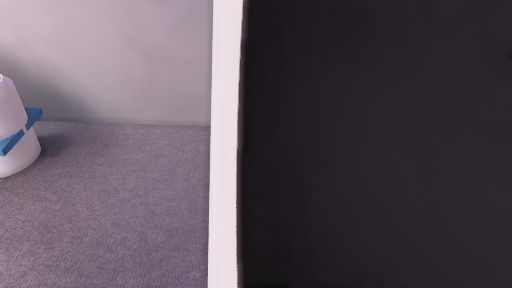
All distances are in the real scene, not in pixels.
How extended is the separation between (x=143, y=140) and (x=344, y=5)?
186.2 centimetres

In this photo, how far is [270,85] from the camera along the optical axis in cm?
39.2

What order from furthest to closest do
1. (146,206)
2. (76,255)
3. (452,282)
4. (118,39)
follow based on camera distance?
(118,39)
(146,206)
(76,255)
(452,282)

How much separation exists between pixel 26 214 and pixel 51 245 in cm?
24.7

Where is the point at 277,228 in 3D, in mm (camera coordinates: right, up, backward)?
(26, -101, -336)

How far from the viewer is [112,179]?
155.8cm

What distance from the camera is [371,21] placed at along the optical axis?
146 mm

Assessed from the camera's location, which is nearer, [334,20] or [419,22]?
[419,22]

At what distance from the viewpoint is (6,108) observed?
1365 mm

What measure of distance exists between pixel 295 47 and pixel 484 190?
8.84 inches

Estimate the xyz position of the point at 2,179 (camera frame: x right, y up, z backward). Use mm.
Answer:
(-1334, -187, -1471)

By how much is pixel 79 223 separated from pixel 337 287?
58.03 inches

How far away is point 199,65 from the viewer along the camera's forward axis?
178.1 cm

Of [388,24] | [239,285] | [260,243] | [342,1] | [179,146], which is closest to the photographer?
[388,24]

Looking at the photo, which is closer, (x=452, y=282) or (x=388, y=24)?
(x=452, y=282)

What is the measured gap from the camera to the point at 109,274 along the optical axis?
45.42 inches

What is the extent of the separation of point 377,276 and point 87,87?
80.59 inches

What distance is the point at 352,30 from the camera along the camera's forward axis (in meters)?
0.166

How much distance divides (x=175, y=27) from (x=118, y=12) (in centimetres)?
30.6

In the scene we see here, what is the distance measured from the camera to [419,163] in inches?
4.35

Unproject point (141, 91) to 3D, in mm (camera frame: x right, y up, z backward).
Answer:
(-756, 346, -1845)

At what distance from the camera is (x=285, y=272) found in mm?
297

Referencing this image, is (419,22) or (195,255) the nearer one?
(419,22)
